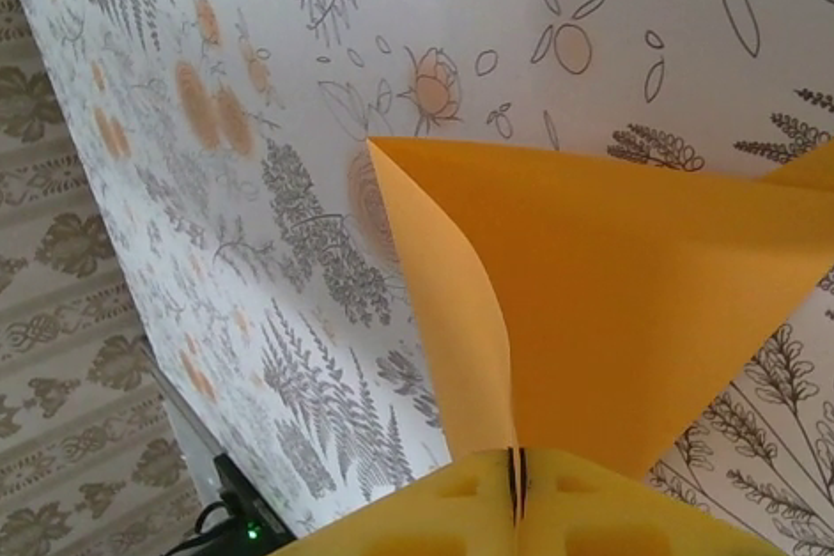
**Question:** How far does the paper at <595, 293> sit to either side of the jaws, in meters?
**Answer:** right by 0.013

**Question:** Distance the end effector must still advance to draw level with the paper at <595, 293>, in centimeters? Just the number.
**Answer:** 2.8

